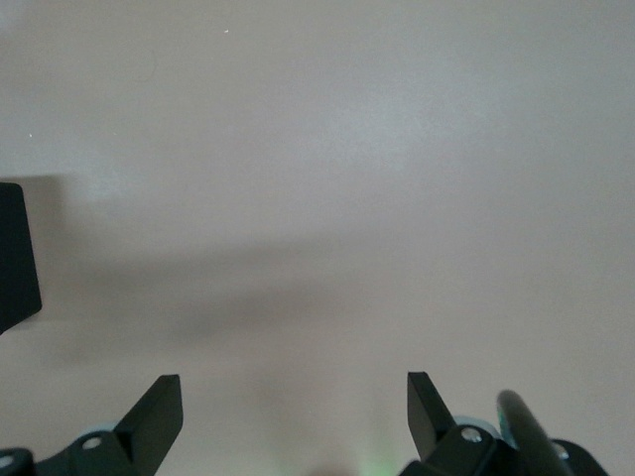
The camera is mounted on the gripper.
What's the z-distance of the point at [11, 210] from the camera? 23.5 inches
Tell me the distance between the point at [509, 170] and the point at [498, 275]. 6.6 inches
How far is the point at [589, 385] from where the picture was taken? 25.3 inches
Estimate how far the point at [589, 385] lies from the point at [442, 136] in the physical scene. 19.3 inches
